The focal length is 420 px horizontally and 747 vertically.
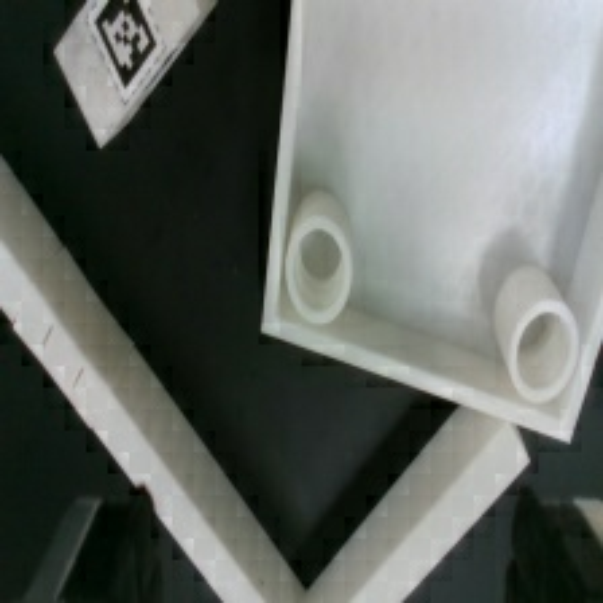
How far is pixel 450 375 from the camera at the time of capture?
0.223 metres

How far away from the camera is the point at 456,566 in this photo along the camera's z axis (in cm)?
28.4

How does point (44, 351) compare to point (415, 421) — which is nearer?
point (44, 351)

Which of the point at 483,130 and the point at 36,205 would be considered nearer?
the point at 483,130

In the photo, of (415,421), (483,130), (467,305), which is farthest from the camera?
(415,421)

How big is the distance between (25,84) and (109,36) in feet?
0.230

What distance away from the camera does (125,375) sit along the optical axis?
245 millimetres

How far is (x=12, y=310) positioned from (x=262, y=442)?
0.469 feet

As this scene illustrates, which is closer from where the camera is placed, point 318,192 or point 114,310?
point 318,192

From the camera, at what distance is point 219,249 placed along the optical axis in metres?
0.240

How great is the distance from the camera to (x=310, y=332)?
21.6cm

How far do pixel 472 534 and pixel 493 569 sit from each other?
0.88 inches

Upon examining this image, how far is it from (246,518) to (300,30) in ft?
0.565

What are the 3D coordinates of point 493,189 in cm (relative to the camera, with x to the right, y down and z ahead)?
(9.6, -3.1, 21.8)

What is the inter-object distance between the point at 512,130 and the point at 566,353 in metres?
0.067

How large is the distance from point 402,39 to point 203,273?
0.421 feet

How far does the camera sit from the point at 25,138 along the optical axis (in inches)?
9.11

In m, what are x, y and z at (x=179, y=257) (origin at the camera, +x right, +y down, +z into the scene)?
(-0.072, -0.013, 0.243)

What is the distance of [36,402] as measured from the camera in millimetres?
273

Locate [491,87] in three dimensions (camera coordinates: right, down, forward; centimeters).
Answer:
(9.0, -5.7, 20.6)

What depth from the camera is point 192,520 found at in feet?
0.822

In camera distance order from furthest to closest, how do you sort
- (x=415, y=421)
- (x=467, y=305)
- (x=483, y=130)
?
(x=415, y=421) → (x=467, y=305) → (x=483, y=130)

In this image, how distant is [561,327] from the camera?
213 mm
